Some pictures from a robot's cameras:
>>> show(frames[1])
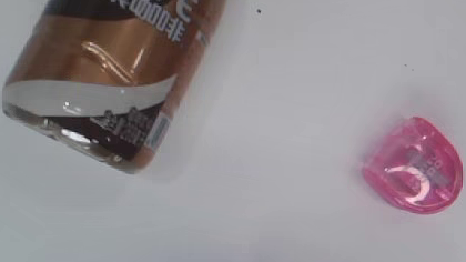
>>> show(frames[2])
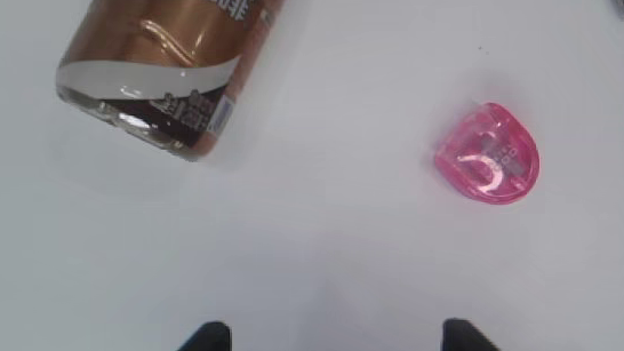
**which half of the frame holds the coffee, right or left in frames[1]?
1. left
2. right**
1

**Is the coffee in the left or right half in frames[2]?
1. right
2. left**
2

